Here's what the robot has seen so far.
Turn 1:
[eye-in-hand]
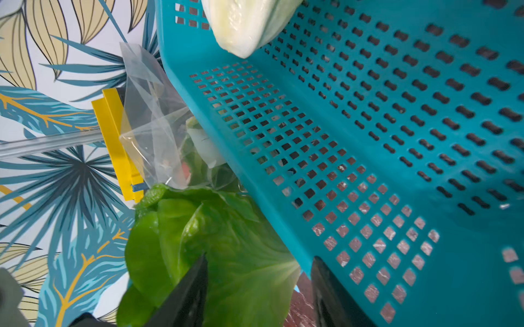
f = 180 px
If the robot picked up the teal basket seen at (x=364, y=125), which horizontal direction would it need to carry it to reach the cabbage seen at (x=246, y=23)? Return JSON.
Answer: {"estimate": "left"}
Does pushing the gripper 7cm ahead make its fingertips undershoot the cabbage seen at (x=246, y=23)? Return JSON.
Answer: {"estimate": true}
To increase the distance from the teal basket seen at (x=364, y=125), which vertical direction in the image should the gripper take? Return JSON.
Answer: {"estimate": "down"}
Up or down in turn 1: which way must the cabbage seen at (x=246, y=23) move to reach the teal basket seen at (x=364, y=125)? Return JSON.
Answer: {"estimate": "down"}
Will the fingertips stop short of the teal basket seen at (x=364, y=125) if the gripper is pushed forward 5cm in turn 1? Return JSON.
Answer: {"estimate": true}
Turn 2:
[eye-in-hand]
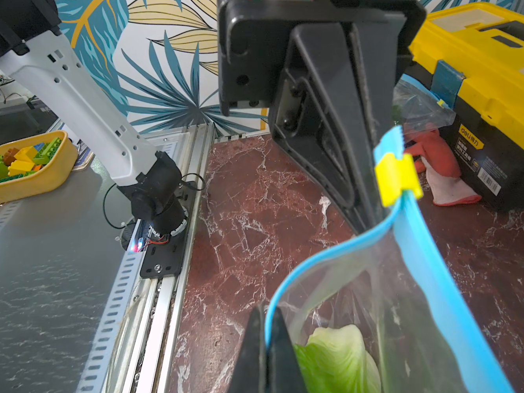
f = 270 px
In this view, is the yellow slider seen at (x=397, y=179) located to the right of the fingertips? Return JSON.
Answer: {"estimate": true}
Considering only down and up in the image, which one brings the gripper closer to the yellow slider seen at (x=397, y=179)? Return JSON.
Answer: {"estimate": "up"}
